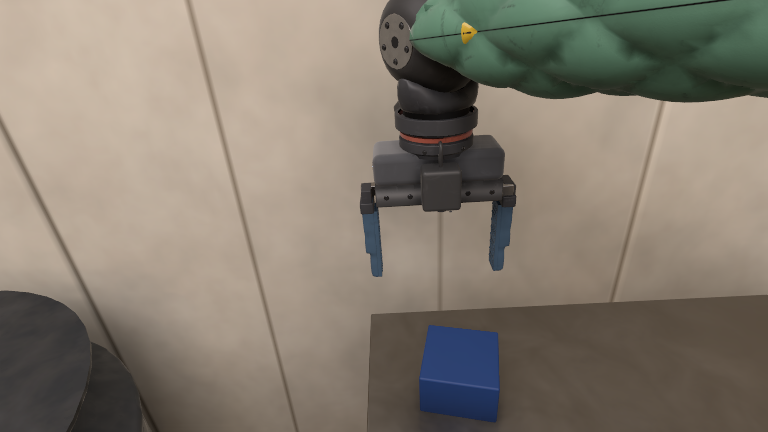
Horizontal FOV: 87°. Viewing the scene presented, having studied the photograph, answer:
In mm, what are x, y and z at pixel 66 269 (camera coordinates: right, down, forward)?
(-490, 83, 627)

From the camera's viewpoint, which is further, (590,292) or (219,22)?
(590,292)

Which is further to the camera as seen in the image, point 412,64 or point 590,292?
point 590,292

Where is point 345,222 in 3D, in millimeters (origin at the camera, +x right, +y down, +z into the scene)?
(-56, 9, 590)

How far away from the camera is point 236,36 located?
18.65 inches

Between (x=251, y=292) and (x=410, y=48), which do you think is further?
(x=251, y=292)

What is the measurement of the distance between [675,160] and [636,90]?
437 mm

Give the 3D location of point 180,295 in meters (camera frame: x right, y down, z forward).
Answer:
(-0.326, 0.127, 0.652)

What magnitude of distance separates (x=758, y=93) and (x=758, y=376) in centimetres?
36.2

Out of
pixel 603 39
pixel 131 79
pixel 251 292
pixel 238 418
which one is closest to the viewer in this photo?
pixel 603 39

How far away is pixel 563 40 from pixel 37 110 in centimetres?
61.3

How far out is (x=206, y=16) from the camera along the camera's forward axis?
0.46m

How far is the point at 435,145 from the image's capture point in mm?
325

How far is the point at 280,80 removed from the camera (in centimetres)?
49.7

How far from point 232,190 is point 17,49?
287mm

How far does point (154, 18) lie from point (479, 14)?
1.337ft

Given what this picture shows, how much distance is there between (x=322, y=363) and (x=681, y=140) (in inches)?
25.45

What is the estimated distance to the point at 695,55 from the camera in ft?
0.55

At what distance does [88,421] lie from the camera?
43.5 centimetres

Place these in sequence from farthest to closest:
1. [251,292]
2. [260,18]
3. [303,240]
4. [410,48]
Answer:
[251,292]
[303,240]
[260,18]
[410,48]

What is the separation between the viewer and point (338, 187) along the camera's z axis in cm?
56.4

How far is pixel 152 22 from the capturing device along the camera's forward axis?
46.6 centimetres

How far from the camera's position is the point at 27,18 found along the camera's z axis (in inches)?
18.27
